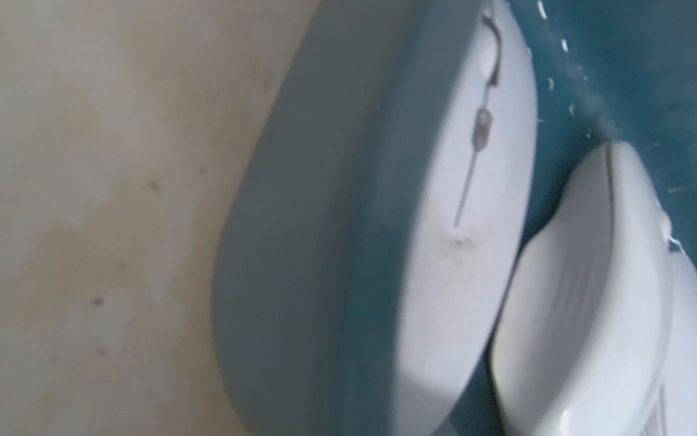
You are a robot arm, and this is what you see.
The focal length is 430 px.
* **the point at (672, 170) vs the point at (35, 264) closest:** point at (35, 264)
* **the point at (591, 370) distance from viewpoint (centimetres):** 12.0
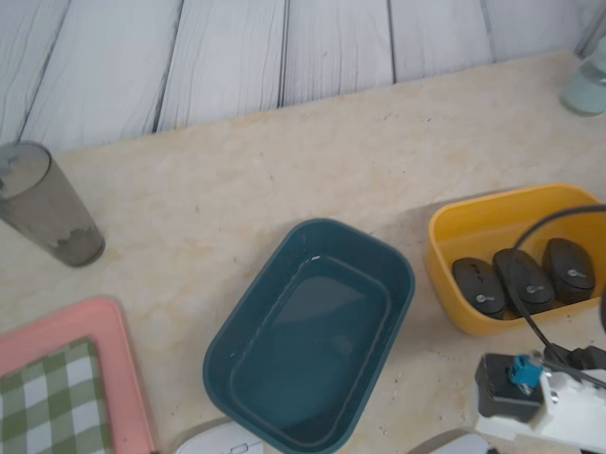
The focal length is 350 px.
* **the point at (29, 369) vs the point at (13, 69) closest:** point at (29, 369)
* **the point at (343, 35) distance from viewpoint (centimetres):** 64.8
